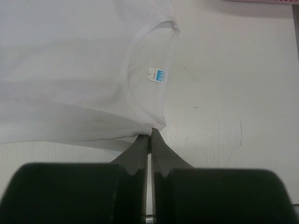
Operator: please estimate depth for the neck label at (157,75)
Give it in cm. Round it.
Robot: Approx. 33 centimeters.
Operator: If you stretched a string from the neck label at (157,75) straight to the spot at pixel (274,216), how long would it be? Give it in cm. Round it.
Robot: Approx. 31 centimeters.
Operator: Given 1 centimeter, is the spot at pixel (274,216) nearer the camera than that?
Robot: No.
